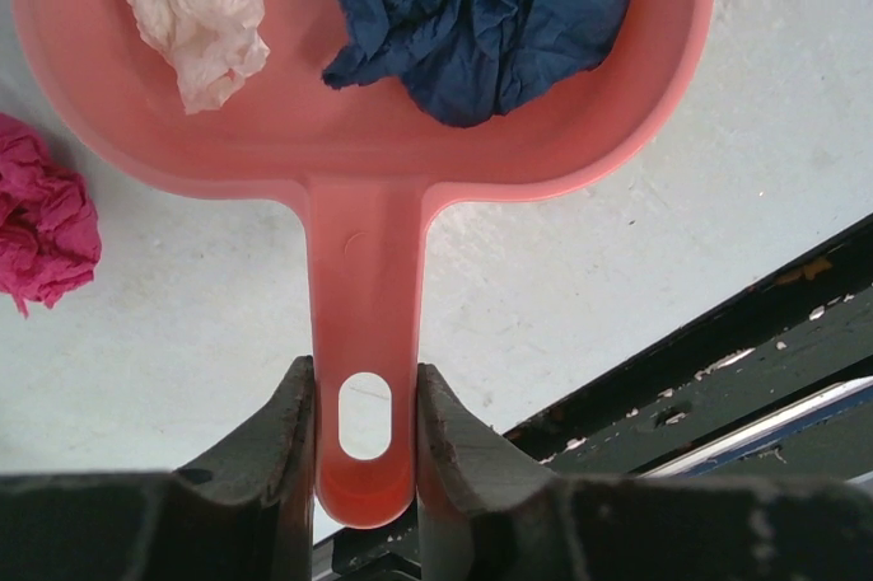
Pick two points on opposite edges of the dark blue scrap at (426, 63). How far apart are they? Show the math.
Physical span ≈ 6.1 cm
Endpoints: (331, 63), (598, 63)
Span in pixels = 598 - 331 = 267 px
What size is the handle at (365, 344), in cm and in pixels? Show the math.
Physical span ≈ 8.2 cm
Endpoints: (365, 181), (365, 526)
Span in pixels = 526 - 181 = 345 px
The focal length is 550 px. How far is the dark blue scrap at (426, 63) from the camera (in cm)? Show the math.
Depth = focal length · physical span / span in pixels = 550 · 6.1 / 267 = 12.6 cm
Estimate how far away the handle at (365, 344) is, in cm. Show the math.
Depth = focal length · physical span / span in pixels = 550 · 8.2 / 345 = 13.1 cm
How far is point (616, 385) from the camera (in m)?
0.249
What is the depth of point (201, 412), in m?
0.252
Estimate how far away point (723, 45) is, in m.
0.154
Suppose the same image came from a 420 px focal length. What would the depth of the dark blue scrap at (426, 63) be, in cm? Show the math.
Depth = focal length · physical span / span in pixels = 420 · 6.1 / 267 = 9.6 cm
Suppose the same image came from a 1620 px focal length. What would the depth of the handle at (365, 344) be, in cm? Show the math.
Depth = focal length · physical span / span in pixels = 1620 · 8.2 / 345 = 38.5 cm
